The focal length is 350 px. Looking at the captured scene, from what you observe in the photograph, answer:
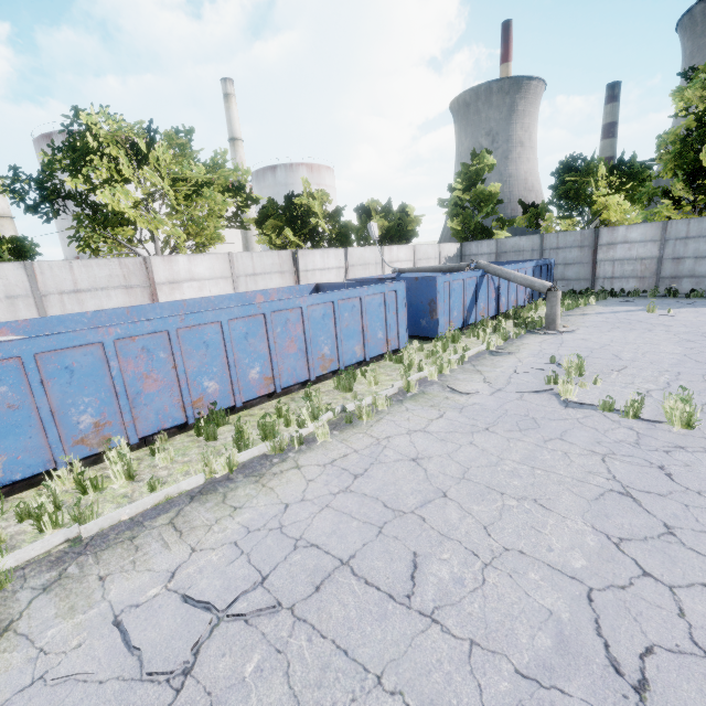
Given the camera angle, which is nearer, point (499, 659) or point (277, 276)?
point (499, 659)

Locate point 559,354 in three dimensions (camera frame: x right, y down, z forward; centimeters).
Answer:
(583, 5, 995)

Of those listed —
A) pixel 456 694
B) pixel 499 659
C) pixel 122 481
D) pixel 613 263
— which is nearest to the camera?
pixel 456 694

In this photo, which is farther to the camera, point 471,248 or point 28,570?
point 471,248

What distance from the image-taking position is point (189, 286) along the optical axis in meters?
13.2

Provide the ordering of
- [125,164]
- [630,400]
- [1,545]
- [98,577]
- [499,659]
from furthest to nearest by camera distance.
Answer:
[125,164] → [630,400] → [1,545] → [98,577] → [499,659]

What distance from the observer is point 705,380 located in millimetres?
7422

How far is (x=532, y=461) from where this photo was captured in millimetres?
5090

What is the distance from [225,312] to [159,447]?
2.73 meters

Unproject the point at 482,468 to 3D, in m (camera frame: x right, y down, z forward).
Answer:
(1.85, 1.64, 5.03)

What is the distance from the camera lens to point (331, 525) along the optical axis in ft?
13.7

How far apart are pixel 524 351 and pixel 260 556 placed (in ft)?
30.8

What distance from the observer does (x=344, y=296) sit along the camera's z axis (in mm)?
9203

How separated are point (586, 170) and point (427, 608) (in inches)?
1144

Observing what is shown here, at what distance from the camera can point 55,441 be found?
17.8 ft

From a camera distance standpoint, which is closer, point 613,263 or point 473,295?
point 473,295

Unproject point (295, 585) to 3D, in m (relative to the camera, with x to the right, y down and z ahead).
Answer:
(-0.56, 2.25, 3.43)

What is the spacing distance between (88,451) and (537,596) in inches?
258

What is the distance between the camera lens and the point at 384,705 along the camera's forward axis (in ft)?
8.02

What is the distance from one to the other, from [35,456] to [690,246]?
84.5 feet

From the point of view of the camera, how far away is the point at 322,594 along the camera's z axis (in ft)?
10.9

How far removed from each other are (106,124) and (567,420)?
1720 centimetres

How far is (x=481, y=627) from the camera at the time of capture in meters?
2.90
